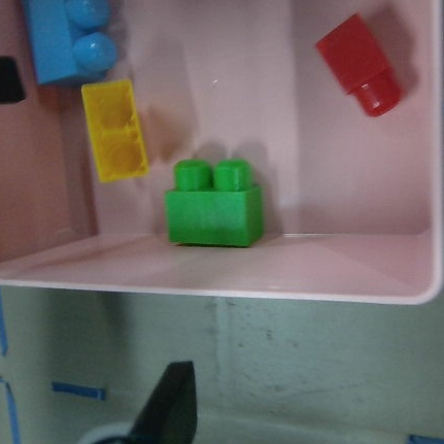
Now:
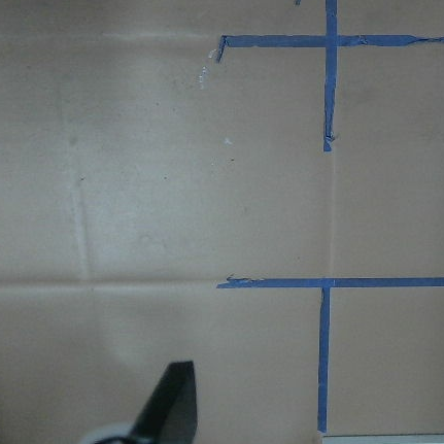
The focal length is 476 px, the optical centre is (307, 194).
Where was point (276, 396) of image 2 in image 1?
out of view
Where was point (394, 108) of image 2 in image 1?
out of view
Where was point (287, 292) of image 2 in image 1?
out of view
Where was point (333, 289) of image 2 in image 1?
out of view
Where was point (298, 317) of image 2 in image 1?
out of view
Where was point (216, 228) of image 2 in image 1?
out of view
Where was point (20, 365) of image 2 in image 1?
out of view
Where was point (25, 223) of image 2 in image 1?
out of view
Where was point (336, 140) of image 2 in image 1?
out of view
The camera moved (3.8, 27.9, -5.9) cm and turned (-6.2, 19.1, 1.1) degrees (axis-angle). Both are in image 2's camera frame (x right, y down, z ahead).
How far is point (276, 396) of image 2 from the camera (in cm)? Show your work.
Same point in image 1: out of view, so can't triangulate
Depth ≈ 53.5 cm
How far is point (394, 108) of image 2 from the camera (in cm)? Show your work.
Same point in image 1: out of view, so can't triangulate
Depth ≈ 45.4 cm
